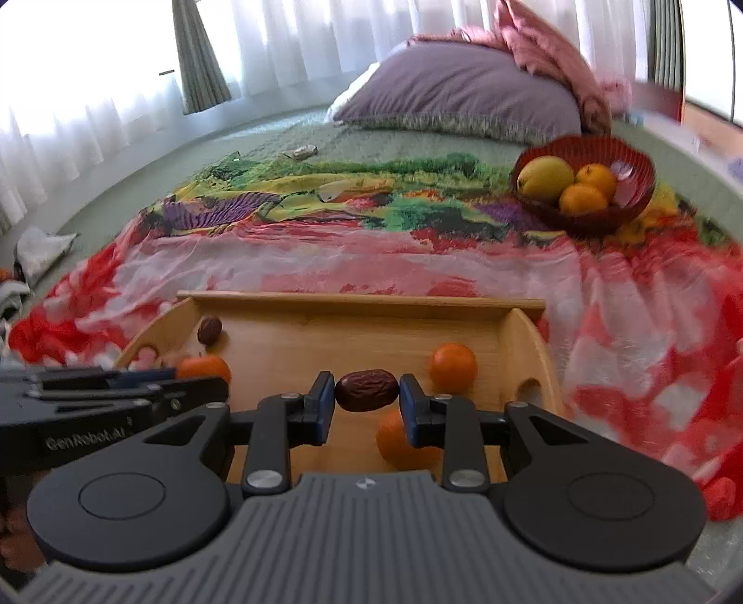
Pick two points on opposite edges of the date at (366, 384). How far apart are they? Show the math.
Real span ≈ 1.7 cm
Opposite edges: (364, 370), (370, 411)
Span in the image = √((370 - 364)² + (411 - 370)²) = 41 px
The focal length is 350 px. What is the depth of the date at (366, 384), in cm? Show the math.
Depth = focal length · real span / span in the image = 350 · 1.7 / 41 = 14.5 cm
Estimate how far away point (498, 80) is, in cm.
66.2
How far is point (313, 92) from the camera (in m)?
1.421
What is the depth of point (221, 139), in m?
1.276
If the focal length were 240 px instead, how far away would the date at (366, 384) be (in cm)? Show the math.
Depth = focal length · real span / span in the image = 240 · 1.7 / 41 = 10.0 cm
